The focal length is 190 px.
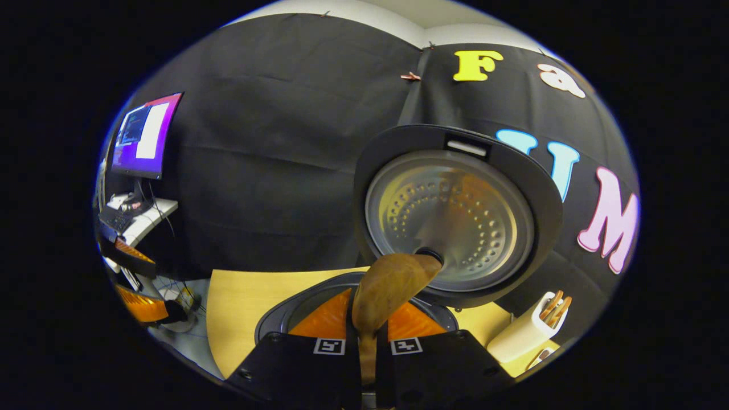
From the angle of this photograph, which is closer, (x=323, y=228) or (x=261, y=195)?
(x=261, y=195)

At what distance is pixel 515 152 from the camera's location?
3.65 inches

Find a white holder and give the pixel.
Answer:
(527, 330)

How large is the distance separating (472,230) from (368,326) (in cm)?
14.4

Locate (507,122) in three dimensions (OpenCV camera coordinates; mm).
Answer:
(544, -379, 461)

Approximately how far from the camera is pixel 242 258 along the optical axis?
34.05 inches

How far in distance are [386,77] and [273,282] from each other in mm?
1295

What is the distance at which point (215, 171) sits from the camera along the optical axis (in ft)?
2.072

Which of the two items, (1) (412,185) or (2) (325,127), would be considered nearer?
(1) (412,185)

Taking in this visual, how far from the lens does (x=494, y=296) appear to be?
154mm

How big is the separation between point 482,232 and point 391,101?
102.4 centimetres

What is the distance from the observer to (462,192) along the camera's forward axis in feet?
0.498

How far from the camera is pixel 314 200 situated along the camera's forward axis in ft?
3.427

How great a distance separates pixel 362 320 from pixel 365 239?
18.4 cm

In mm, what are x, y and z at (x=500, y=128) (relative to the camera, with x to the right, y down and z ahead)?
(514, -350, 487)

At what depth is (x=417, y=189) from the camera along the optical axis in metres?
0.184

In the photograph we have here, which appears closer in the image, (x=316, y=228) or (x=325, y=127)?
(x=325, y=127)

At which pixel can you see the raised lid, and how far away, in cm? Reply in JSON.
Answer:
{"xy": [455, 210], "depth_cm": 16.6}

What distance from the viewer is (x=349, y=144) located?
101.9 cm
